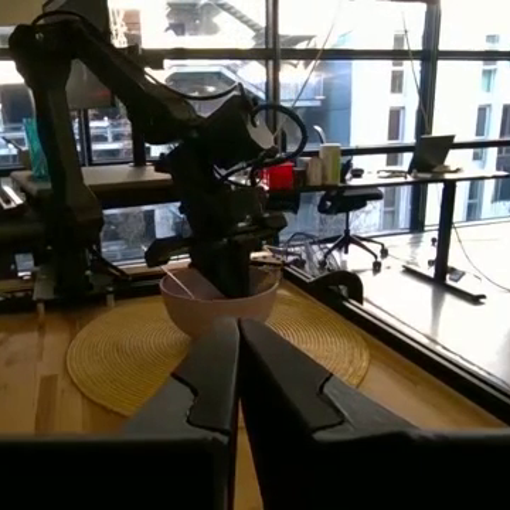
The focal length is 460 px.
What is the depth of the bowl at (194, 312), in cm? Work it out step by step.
Actual size ≈ 12.7 cm
Edges: (165, 303), (274, 303)
Apparent size = 274 − 165 = 109 px
Depth = focal length × actual size / apparent size = 460 × 12.7 / 109 = 53.6 cm
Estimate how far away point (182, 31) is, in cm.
325.8
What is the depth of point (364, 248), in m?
3.531
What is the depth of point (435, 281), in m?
3.128
